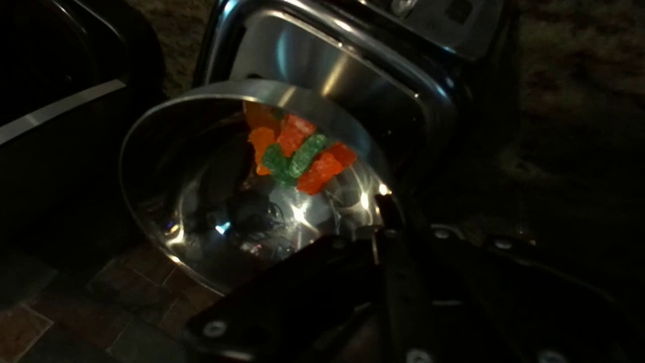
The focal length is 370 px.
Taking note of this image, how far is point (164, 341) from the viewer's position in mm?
467

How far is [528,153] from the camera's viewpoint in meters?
0.363

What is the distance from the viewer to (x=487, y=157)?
1.250 feet

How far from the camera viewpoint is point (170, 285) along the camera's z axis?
19.97 inches

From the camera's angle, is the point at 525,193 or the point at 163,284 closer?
the point at 525,193

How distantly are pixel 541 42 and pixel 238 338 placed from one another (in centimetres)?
32.9

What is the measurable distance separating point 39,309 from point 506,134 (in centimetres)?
53.6

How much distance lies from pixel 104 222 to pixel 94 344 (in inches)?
6.24

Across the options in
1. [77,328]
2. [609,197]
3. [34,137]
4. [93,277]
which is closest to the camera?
[34,137]

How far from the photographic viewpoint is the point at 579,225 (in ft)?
1.301

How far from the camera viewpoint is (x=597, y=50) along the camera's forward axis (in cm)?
29.2

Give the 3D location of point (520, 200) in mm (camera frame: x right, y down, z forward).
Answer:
(212, 19, 401)

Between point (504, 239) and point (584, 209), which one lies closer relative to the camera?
point (504, 239)

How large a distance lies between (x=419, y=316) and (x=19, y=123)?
1.243 ft

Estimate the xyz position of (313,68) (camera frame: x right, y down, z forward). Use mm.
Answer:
(-5, -56, 179)

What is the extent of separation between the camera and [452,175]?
409 millimetres

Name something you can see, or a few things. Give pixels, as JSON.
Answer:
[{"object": "bowl", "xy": [201, 146]}]

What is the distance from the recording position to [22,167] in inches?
13.70
